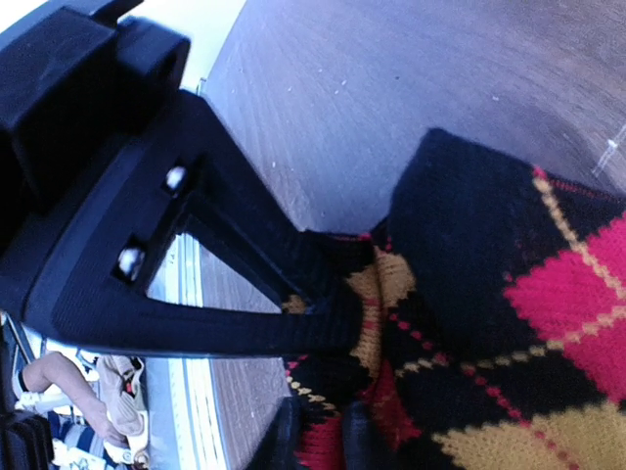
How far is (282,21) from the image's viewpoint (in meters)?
0.23

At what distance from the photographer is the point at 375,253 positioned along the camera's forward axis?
98mm

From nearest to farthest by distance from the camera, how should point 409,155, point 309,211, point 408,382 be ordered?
1. point 408,382
2. point 409,155
3. point 309,211

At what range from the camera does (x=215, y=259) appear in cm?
23.9

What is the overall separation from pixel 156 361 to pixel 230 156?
434 mm

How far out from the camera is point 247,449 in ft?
0.51

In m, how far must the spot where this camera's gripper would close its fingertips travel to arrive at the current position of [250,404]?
0.08

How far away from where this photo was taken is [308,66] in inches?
6.75

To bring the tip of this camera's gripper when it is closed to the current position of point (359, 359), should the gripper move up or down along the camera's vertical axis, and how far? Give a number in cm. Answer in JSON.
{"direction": "up", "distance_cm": 2.1}

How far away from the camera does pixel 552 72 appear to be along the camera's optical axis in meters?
0.06

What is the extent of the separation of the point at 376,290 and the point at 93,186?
77 mm

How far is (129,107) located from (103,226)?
0.03 metres

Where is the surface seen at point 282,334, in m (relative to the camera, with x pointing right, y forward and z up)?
(-0.008, 0.076, -0.024)

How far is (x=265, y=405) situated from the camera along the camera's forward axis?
0.15 meters

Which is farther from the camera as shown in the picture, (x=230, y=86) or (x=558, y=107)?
(x=230, y=86)

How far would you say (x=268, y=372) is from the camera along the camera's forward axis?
0.486ft

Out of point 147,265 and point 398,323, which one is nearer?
point 147,265

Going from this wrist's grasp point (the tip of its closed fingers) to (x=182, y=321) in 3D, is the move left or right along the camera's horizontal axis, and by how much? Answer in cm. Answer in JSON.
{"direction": "left", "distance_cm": 2.9}

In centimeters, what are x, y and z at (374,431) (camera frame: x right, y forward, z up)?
(1.3, 6.9, -4.7)

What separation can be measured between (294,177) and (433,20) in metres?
0.10

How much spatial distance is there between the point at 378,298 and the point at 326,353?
22 millimetres

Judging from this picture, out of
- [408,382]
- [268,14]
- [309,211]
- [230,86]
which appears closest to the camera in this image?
[408,382]

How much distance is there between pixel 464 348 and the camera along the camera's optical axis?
0.209 ft

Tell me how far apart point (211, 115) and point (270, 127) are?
12.6 centimetres

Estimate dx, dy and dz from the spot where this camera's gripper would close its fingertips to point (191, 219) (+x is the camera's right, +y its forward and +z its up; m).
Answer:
(-0.039, 0.001, 0.058)

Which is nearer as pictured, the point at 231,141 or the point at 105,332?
the point at 105,332

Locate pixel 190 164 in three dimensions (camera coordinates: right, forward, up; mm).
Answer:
(-29, 70, 16)
